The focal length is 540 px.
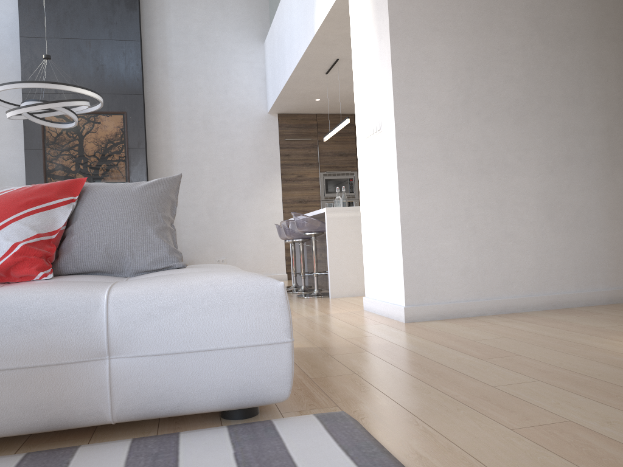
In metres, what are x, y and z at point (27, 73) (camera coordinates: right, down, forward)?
(-3.68, -2.07, 7.00)

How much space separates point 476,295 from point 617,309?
87cm

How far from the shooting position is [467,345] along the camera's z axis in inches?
99.3

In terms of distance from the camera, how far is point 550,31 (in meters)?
3.62

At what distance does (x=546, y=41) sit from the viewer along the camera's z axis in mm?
3606

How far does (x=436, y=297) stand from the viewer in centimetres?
336

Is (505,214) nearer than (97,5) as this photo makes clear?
Yes

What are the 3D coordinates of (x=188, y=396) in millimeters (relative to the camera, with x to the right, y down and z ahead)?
(-338, 448, 1478)

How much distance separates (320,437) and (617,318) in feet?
7.75

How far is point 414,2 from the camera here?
340 cm

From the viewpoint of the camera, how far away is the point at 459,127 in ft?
11.3

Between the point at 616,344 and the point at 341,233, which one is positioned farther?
the point at 341,233

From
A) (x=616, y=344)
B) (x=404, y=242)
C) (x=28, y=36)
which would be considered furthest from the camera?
(x=28, y=36)

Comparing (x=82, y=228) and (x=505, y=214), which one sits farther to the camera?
(x=505, y=214)

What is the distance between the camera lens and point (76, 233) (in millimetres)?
2082

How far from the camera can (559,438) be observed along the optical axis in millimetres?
1321

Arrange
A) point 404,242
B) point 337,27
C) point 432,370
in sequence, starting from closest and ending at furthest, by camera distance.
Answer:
point 432,370 → point 404,242 → point 337,27

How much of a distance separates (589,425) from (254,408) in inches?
36.3

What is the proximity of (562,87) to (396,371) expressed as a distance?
2551 mm

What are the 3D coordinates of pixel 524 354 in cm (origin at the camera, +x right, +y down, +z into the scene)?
(89, 51, 227)

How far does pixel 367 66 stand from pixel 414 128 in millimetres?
699

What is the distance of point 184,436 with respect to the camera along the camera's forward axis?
1.45 m

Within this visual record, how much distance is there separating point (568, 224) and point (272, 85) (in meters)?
4.97
